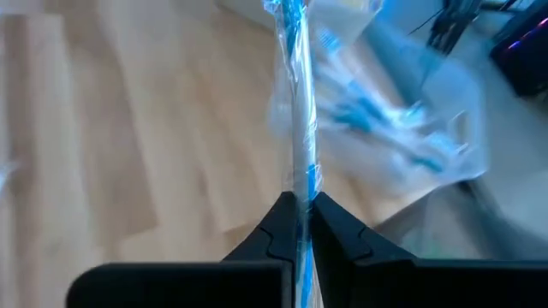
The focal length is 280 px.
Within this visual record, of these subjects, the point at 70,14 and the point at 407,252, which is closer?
the point at 407,252

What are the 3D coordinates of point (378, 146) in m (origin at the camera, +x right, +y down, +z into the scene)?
(0.101, -0.008, 0.284)

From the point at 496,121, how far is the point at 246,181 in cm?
232.4

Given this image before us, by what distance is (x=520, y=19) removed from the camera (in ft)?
7.295

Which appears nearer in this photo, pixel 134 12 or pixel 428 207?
pixel 428 207

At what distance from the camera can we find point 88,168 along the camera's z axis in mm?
213

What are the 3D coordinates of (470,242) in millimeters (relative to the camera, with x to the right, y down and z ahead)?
(164, 76, 237)

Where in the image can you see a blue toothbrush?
(295, 128)

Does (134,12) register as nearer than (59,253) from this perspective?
No

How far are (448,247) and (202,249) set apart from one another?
0.684 feet

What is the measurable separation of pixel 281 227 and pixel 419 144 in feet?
0.793

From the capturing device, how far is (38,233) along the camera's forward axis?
0.185 m

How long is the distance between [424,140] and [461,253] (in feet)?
0.345

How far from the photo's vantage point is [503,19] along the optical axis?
2526mm

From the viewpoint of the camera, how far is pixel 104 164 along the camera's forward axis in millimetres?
217

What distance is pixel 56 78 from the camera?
9.25 inches

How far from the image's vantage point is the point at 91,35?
10.39 inches

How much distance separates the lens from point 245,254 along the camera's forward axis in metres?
0.060
